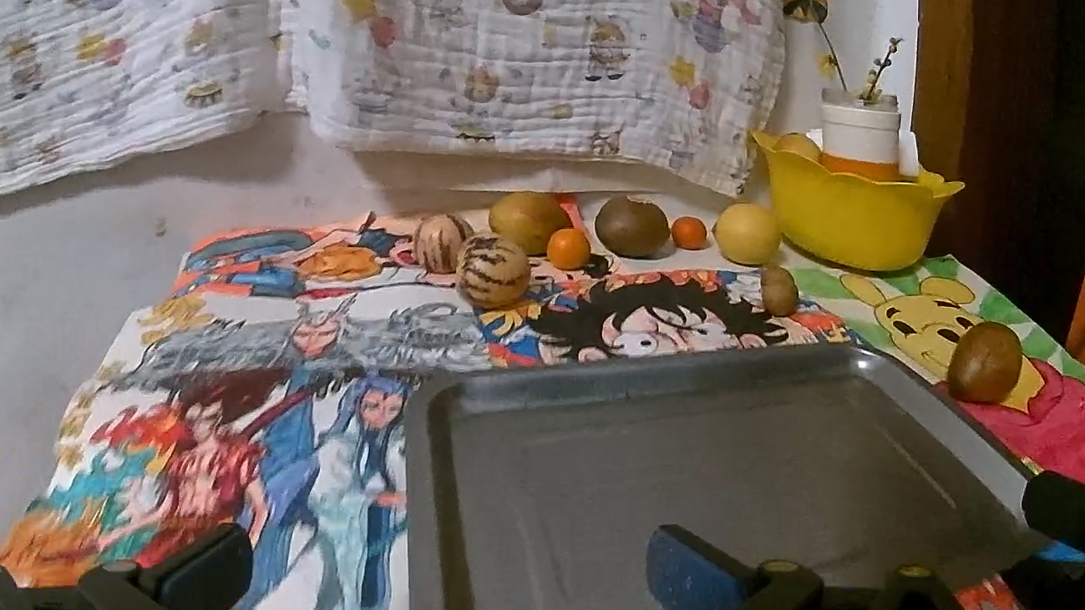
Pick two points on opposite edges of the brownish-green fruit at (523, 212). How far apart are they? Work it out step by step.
Physical size ~ 5.3 cm
Opposite edges: (506, 195), (550, 240)
Apparent size = sqrt((550 - 506)**2 + (240 - 195)**2) = 63 px
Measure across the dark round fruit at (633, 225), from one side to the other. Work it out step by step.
Physical size ~ 5.2 cm
Opposite edges: (633, 199), (633, 259)
Apparent size = 259 - 199 = 60 px
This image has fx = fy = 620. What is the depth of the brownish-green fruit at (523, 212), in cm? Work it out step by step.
Distance from the camera = focal length * physical size / apparent size = 620 * 5.3 / 63 = 52.2 cm
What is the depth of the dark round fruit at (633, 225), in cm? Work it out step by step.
Distance from the camera = focal length * physical size / apparent size = 620 * 5.2 / 60 = 53.7 cm
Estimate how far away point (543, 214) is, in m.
0.499
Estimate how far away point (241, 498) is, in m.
0.275
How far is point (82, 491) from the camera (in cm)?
27.1
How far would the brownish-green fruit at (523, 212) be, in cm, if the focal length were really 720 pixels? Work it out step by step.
Distance from the camera = focal length * physical size / apparent size = 720 * 5.3 / 63 = 60.6 cm
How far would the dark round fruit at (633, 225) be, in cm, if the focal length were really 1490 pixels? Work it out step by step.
Distance from the camera = focal length * physical size / apparent size = 1490 * 5.2 / 60 = 129.1 cm
